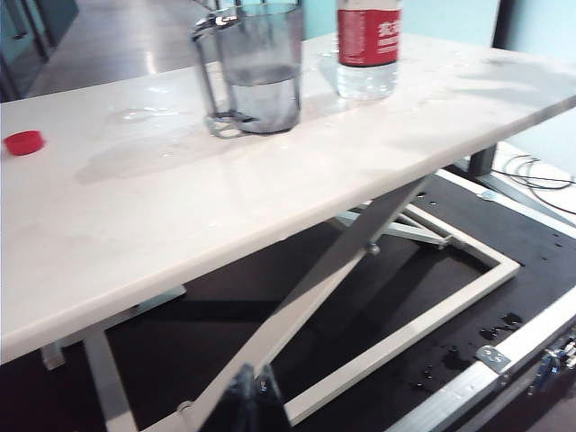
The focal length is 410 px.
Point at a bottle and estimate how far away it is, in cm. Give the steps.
Location: (369, 22)
Opposite edges: (339, 50), (398, 50)
Size in the image = 398 - 339 = 59 px
Physical size ≈ 6.2 cm
Distance from the camera = focal length · physical size / size in the image = 410 · 6.2 / 59 = 43.1 cm
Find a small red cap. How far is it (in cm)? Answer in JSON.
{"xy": [22, 143], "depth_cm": 38.8}
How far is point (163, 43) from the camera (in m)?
4.025
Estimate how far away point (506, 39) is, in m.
1.423
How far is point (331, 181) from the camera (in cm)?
31.2
